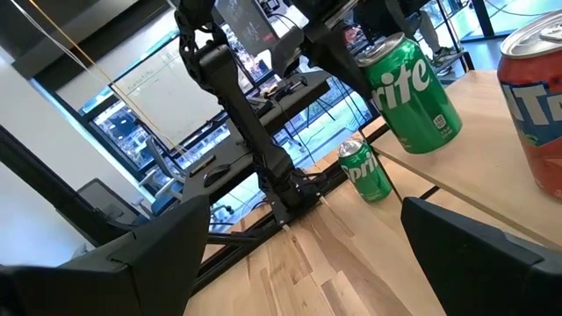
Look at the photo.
- How far do I need to slide sideways to line up with the green canned beverage near (362, 169)? [m] Use a full sentence.
- Measured sideways from the fingers, the position of the green canned beverage near (362, 169) is 0.126 m to the right.
- What direction, left or right, puts the gripper in line with the can near (414, 105)? Use a full sentence.
- The lateral correction needed for the can near (414, 105) is to the right.
- Distance from the jaw tips to the green canned beverage near (362, 169) along the approach axis? [m] Use a full sentence.
- Ignoring sideways offset, the green canned beverage near (362, 169) is ahead of the fingertips along the gripper's axis by 0.381 m.
- Distance the end effector must still advance to draw even with the can near (414, 105)? [m] Use a full sentence.
- The approach-axis offset between the TCP and the can near (414, 105) is 0.191 m.
